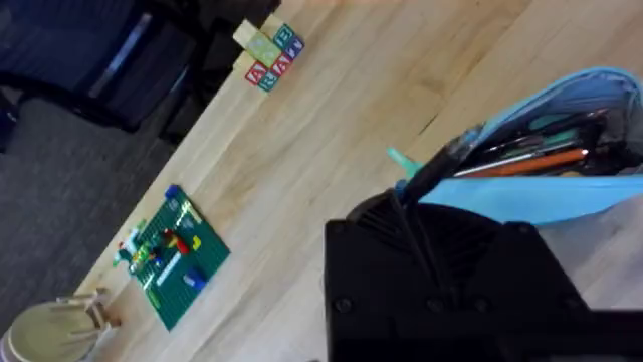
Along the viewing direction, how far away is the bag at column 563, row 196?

0.299 meters from the camera.

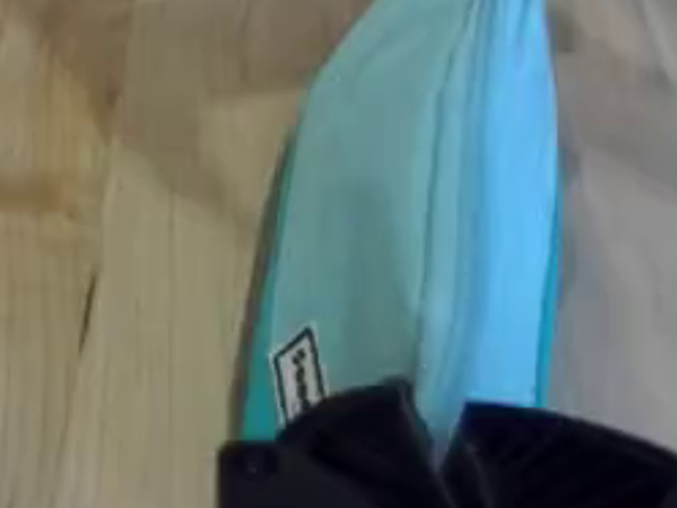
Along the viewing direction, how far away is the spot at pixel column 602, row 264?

0.366 meters from the camera.

